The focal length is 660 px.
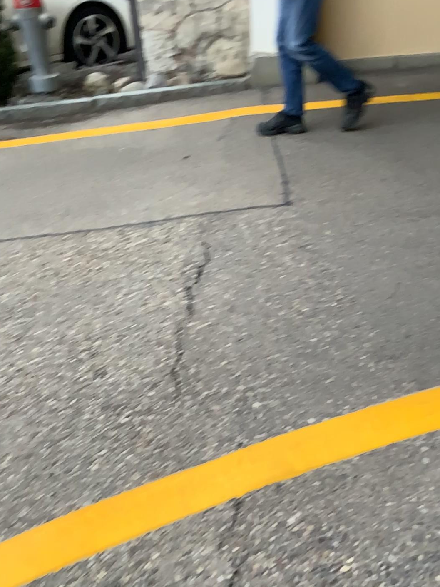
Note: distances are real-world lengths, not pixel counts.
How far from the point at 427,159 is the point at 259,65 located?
193 centimetres

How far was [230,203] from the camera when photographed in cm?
325

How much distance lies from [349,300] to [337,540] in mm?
1047

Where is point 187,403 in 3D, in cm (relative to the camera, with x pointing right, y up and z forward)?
(-10, -34, 201)

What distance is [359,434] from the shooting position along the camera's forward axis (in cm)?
179

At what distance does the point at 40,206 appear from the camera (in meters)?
3.60

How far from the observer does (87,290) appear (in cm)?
268

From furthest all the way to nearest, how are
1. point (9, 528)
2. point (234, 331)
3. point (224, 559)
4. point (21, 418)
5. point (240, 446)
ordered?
point (234, 331), point (21, 418), point (240, 446), point (9, 528), point (224, 559)

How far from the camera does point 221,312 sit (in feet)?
7.87

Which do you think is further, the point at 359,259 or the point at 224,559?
the point at 359,259

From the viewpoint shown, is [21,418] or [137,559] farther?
[21,418]

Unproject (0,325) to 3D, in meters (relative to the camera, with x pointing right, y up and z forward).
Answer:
(-0.84, -0.12, 2.54)

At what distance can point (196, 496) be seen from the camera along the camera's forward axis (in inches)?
66.1

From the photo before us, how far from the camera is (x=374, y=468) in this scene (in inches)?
66.3

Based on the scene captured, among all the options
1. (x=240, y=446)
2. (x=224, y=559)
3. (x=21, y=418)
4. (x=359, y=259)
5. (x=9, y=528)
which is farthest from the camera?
(x=359, y=259)

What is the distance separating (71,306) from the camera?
2588mm

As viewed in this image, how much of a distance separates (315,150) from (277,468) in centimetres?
244

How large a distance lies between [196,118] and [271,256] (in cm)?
222

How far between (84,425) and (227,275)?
91cm

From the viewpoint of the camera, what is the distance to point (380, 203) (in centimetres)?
308

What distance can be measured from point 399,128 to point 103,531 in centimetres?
317

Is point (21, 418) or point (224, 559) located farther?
point (21, 418)

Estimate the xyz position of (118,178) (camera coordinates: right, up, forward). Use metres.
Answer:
(-0.58, 0.66, 3.82)
